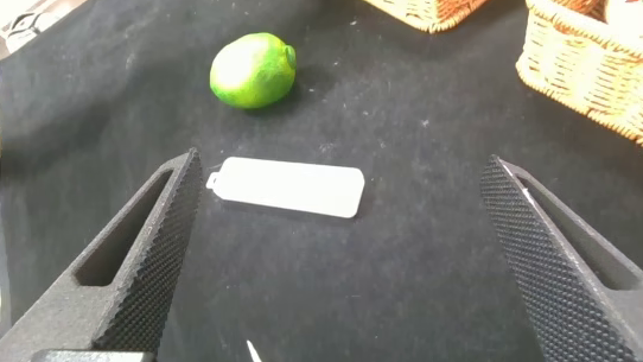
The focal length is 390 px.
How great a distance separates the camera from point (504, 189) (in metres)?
0.123

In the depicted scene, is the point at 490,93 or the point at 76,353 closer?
the point at 76,353

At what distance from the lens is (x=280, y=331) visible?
25.8 cm

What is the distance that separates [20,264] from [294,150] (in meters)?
0.304

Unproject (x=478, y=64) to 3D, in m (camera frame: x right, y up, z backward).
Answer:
(0.130, 0.096, -0.320)

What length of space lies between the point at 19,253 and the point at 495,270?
1.457 ft

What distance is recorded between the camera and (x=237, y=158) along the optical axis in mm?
341

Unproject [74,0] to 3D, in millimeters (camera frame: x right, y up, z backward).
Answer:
(-1396, 1018, -2135)

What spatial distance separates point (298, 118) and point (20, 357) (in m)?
0.306

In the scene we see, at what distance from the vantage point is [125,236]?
9.3cm

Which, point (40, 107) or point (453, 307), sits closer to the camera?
point (453, 307)

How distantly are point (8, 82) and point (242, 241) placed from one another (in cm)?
55.5

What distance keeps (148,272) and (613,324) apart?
0.322 ft

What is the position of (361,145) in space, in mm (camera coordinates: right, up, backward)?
(32, 29, -317)

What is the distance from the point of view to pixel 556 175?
25.2 cm

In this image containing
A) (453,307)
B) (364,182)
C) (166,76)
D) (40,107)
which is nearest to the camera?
(453,307)

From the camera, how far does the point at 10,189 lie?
1.470 ft

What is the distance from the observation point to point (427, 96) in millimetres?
320

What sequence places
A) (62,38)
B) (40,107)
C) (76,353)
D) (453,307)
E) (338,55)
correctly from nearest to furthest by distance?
(76,353) → (453,307) → (338,55) → (40,107) → (62,38)

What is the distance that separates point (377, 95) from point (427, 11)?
3.47 inches

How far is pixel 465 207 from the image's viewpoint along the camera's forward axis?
262mm

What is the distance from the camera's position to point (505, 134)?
0.918 ft

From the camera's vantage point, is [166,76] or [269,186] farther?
[166,76]
